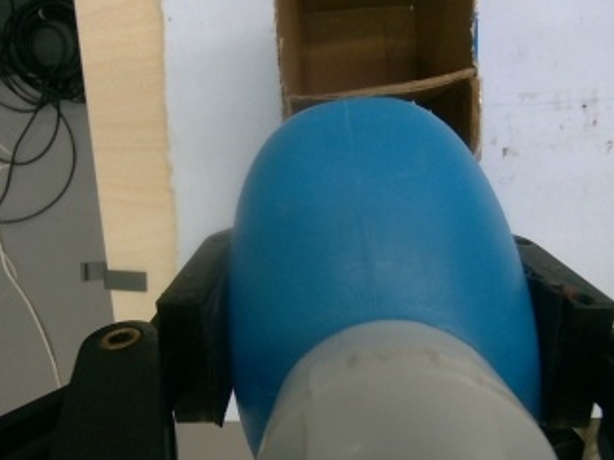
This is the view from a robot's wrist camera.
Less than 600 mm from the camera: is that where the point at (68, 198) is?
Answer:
No
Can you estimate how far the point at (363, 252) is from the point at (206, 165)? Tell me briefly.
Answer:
About 339 mm, straight-line.
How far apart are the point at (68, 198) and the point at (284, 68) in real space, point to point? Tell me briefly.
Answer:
Approximately 1112 mm.
